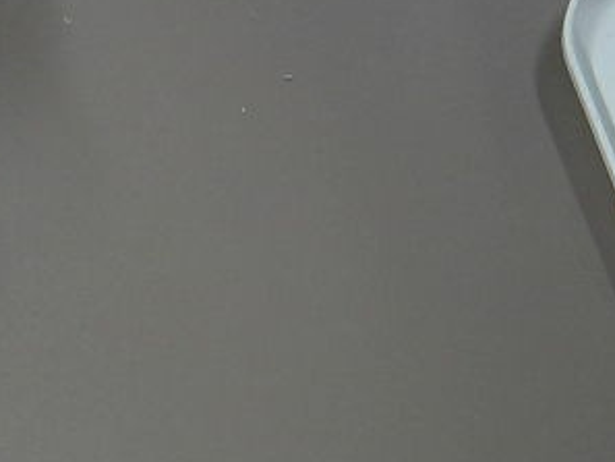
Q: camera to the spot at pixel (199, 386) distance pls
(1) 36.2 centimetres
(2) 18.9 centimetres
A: 1
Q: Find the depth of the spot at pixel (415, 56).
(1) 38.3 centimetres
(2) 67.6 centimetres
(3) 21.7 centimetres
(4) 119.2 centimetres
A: 1
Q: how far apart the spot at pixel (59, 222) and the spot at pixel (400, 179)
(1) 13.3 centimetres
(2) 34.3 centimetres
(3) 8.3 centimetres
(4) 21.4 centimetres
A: 1
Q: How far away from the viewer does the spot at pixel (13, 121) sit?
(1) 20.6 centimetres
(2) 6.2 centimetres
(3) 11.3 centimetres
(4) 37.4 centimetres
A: 4
